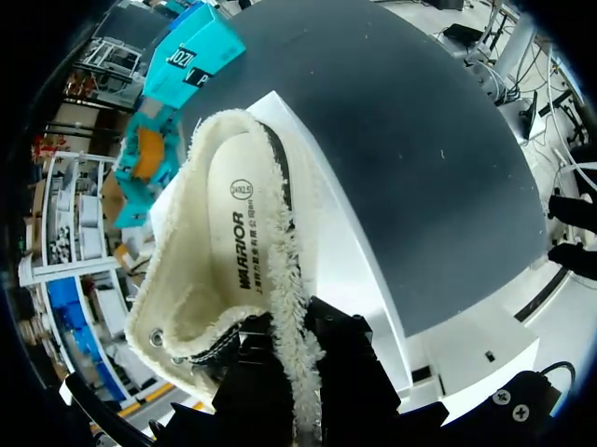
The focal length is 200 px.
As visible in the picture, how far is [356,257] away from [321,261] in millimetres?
32

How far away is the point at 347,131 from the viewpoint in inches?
11.62

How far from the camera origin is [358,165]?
29.2cm

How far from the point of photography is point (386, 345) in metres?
0.16

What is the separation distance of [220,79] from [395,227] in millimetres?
564

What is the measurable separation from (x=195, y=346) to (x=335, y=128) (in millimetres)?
343

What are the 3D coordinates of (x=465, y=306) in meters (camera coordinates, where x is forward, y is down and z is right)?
(0.234, 0.135, 0.277)

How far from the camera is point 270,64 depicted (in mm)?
339

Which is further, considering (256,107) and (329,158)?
(329,158)

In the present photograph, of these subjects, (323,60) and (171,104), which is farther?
(171,104)

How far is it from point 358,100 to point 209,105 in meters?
0.38

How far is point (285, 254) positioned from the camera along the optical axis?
0.10 metres

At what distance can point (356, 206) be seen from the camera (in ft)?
0.97

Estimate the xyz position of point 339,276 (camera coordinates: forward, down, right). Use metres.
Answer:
(0.171, 0.042, 0.031)

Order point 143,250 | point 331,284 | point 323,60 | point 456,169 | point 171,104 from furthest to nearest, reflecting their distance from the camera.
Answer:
1. point 143,250
2. point 171,104
3. point 323,60
4. point 456,169
5. point 331,284

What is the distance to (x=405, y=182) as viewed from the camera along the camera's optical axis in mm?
269

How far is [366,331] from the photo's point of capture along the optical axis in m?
0.08
